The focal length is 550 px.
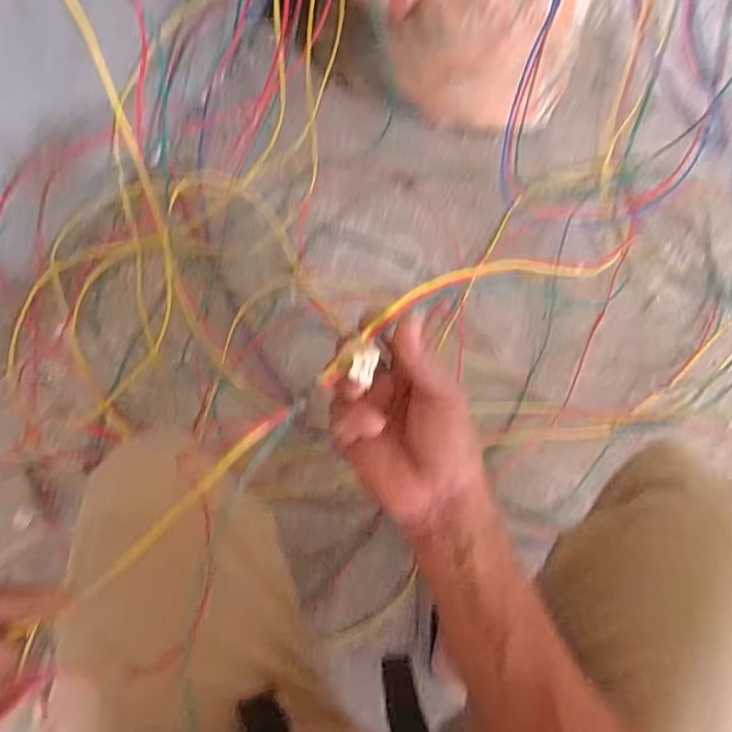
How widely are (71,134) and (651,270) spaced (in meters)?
0.777

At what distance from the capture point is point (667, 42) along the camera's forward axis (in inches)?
26.60

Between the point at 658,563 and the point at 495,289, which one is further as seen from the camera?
the point at 495,289

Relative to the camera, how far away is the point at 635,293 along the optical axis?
0.805 m

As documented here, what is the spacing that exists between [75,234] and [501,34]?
57.4 cm

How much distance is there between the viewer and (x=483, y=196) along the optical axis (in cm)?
79.0

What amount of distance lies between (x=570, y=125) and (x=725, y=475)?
0.553 metres

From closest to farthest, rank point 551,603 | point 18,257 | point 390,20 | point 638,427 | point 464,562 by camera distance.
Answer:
point 464,562
point 551,603
point 390,20
point 18,257
point 638,427

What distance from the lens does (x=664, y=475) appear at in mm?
384

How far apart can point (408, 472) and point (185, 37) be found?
60.1 centimetres

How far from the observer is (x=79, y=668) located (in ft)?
1.309

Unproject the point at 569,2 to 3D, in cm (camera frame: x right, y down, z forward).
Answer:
(23.8, -42.3, 63.6)

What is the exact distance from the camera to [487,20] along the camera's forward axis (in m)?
0.589

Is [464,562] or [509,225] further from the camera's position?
[509,225]

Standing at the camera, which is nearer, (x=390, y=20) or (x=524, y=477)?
(x=390, y=20)

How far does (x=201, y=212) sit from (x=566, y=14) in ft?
1.706

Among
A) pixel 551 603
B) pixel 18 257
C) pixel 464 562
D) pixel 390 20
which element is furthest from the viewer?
pixel 18 257

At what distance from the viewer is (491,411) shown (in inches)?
30.60

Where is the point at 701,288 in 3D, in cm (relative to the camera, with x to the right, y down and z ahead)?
(49.9, -11.4, 81.1)

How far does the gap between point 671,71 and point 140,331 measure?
77.3cm

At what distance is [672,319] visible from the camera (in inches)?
31.55

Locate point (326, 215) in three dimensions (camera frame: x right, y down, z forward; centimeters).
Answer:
(-5.7, -21.5, 78.1)

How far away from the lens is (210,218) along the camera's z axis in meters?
0.759
